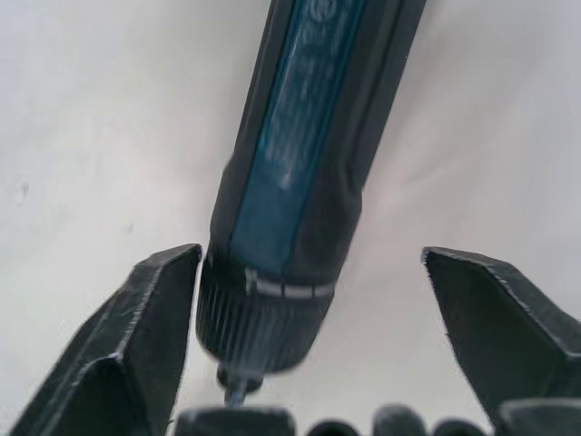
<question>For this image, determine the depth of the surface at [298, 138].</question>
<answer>about 3.1 in</answer>
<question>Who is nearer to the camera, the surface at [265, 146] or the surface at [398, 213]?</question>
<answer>the surface at [265, 146]</answer>
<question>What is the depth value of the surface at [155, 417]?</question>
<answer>about 2.5 in</answer>
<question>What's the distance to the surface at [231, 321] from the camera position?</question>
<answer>about 3.4 in</answer>
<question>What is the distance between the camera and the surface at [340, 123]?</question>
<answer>about 3.1 in</answer>
